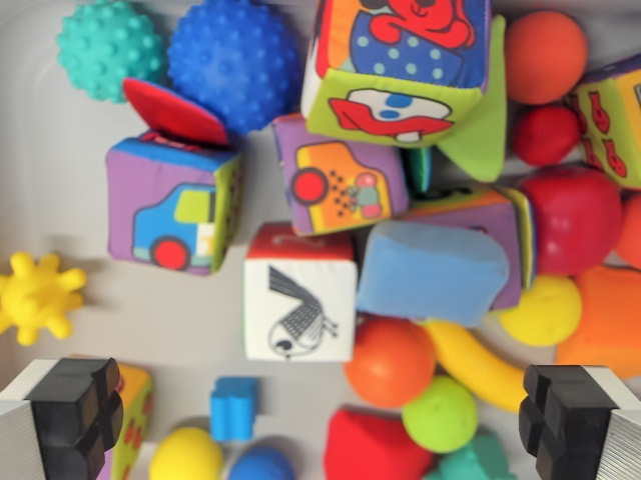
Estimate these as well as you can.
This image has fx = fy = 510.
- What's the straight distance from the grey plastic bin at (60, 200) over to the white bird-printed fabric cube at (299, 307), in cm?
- 22.0 cm.
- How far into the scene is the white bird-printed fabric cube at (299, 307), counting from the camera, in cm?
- 35.7 cm.
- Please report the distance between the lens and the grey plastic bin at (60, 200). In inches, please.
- 16.3 in.
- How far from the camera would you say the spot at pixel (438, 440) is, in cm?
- 41.2 cm.
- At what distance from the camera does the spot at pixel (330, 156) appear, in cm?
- 32.2 cm.
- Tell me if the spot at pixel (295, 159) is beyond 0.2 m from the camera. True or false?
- True.
